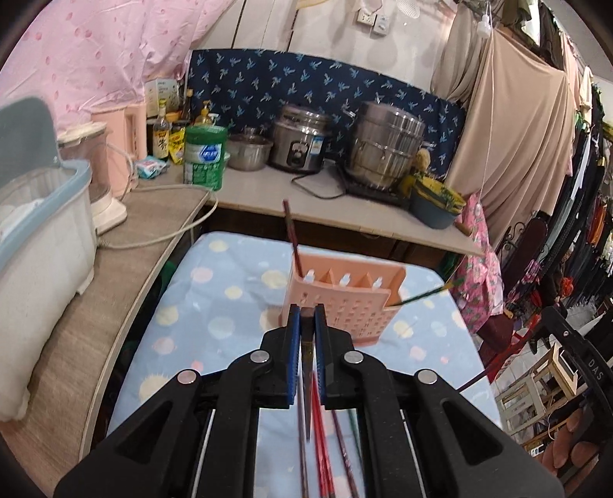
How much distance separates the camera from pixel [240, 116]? 1024mm
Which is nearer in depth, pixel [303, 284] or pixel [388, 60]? Pixel [303, 284]
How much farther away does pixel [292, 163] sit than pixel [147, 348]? 584mm
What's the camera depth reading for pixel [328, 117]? 841mm
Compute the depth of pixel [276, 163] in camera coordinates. 899mm
